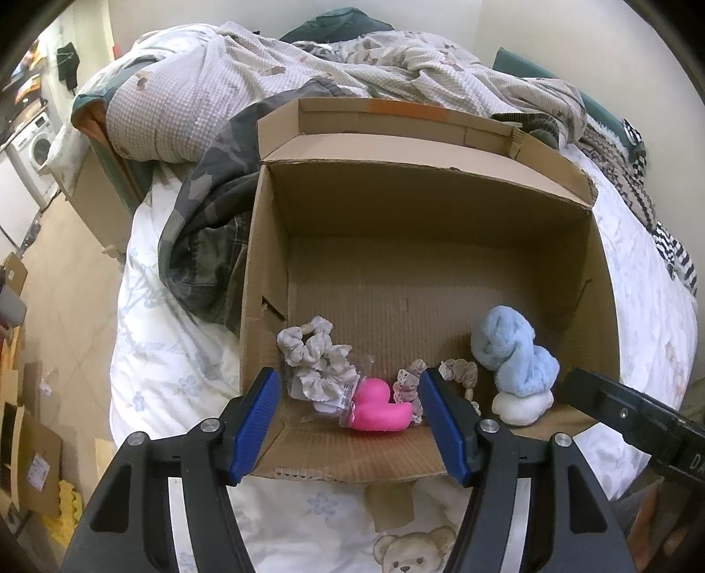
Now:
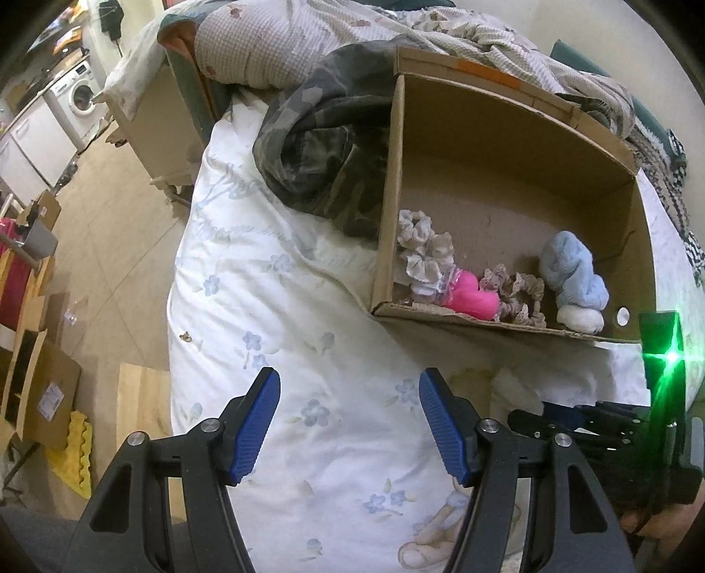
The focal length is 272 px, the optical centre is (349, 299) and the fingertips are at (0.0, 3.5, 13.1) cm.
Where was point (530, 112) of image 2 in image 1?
[441, 171]
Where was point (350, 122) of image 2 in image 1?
[244, 210]
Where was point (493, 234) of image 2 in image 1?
[412, 320]
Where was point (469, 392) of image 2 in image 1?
[386, 504]
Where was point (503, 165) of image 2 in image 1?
[422, 231]
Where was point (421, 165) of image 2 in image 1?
[321, 252]
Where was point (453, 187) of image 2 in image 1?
[361, 272]
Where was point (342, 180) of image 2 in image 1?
[234, 290]
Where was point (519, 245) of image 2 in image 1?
[446, 326]
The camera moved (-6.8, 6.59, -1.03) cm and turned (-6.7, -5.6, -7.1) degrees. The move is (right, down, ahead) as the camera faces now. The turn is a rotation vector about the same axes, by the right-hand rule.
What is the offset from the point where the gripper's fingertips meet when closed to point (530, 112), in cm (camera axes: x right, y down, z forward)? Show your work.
Same point in image 1: (441, 171)
Lens distortion: too large to triangulate
Depth by eye ≈ 14.9 cm
Right of the camera ≈ 15.2 cm
Down from the camera ≈ -15.8 cm
From the fingertips = (right, down, depth) - fingertips = (15.2, -15.8, 14.9) - (0.0, 3.5, 13.1) = (15.2, -19.3, 1.8) cm
Would the fingertips close on that exact spot? no
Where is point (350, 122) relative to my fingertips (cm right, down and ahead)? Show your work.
Same point in image 1: (244, 210)
Lens distortion: too large to triangulate
Depth by eye ≈ 25.1 cm
Right of the camera ≈ 0.1 cm
Down from the camera ≈ -19.3 cm
From the fingertips = (right, down, depth) - fingertips = (0.1, -19.3, 25.1) - (0.0, 3.5, 13.1) = (0.1, -22.8, 12.0) cm
Would the fingertips close on that exact spot? no
